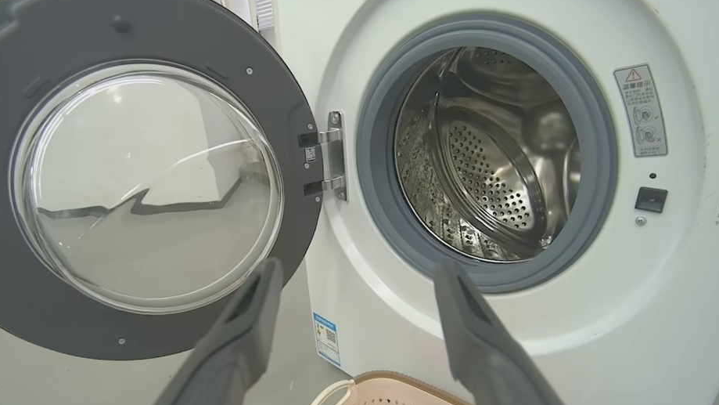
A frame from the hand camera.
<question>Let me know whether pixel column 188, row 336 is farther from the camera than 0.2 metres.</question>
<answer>yes</answer>
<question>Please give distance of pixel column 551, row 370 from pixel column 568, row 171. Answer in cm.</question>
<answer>I'd say 40.0 centimetres.</answer>
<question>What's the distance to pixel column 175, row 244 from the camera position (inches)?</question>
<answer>I'd estimate 18.5 inches.</answer>
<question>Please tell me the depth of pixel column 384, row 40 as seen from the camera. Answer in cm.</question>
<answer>It's roughly 51.9 centimetres from the lens.</answer>
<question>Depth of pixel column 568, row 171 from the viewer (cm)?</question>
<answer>72.3 centimetres from the camera.</answer>
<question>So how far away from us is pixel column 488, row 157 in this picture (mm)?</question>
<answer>That's 847 millimetres.</answer>
